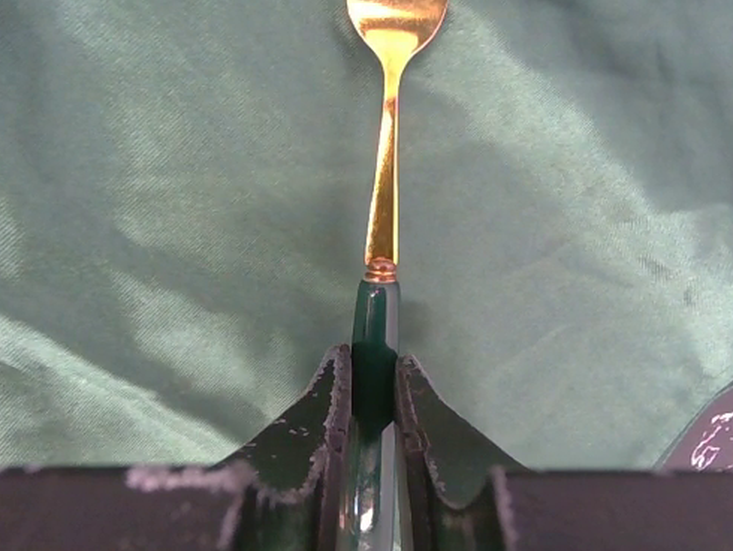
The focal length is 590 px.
> Find the depth of point (621,128). Report lengths in cm. Tell me briefly.
Depth: 17 cm.
> camera to point (403,348) distance pls
Report lengths in cm. Tell me briefly.
Somewhere near 17 cm.
> Taking point (30,517) as the reference, how far behind it is point (100,442) in depth? Report lengths in cm. Tell me briefly.
Something like 11 cm.
> What distance separates point (211,384) from the camera? Report lengths in cm. Tell me briefly.
It's roughly 15 cm from the lens.
> If I'm looking through this camera, how far away is point (356,199)? Report lengths in cm. Tell me briefly.
Around 15 cm.
> How far apart, point to point, are point (100,442) and point (356,199)? Report lengths in cm. Tell me briefly.
My estimate is 9 cm.
